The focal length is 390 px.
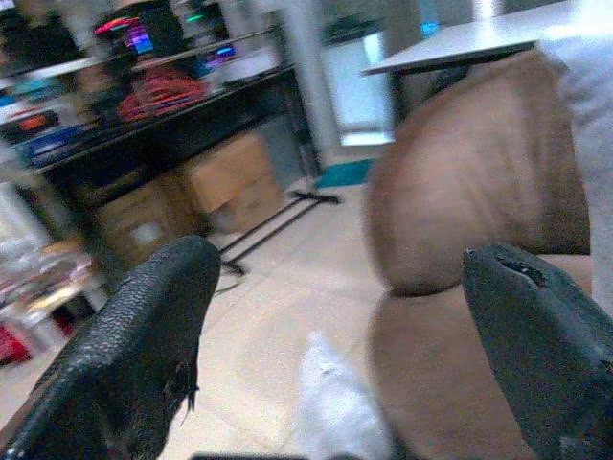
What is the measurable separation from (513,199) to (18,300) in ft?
5.08

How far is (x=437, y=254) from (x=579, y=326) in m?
0.67

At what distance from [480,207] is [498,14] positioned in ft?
3.41

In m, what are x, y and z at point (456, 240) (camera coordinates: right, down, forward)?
(0.267, 0.019, 0.711)

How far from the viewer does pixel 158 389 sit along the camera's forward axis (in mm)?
68

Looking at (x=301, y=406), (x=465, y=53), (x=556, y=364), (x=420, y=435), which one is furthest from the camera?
(x=465, y=53)

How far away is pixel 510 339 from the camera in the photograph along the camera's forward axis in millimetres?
80

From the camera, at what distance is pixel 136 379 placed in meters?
0.06

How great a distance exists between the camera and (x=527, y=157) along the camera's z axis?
704mm

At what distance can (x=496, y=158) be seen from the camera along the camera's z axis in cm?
71.0

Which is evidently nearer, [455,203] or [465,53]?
[455,203]

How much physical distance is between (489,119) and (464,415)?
50.6 centimetres

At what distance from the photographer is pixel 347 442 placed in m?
0.53

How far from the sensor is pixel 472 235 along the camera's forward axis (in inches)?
28.51

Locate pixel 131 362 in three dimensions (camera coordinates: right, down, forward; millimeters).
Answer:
(-28, 21, 61)

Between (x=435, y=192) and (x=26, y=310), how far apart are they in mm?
1430

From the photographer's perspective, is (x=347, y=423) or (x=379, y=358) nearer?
(x=347, y=423)

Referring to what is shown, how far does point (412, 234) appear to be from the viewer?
2.247 ft

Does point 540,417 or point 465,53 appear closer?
point 540,417

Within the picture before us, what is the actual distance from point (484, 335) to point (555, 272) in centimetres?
2.5

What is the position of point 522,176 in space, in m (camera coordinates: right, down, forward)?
(0.389, -0.096, 0.711)

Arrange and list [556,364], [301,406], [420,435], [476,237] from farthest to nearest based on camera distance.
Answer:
[476,237], [301,406], [420,435], [556,364]

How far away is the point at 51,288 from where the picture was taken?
139.7cm
